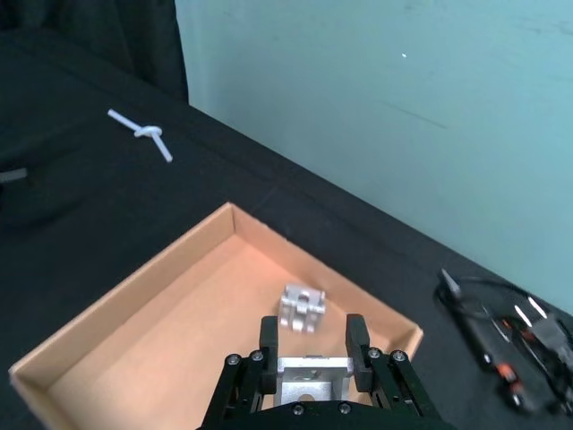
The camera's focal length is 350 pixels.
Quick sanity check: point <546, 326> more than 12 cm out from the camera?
yes
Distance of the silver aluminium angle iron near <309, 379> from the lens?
The camera sees the silver aluminium angle iron near <309, 379> at a depth of 15.5 cm.
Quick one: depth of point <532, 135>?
The camera is separated from point <532, 135> by 52.9 cm.
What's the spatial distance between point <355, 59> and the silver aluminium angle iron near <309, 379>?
The distance separating point <355, 59> and the silver aluminium angle iron near <309, 379> is roughly 59.8 cm.
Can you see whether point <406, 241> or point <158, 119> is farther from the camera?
As for point <406, 241> and point <158, 119>, the farther away is point <158, 119>.
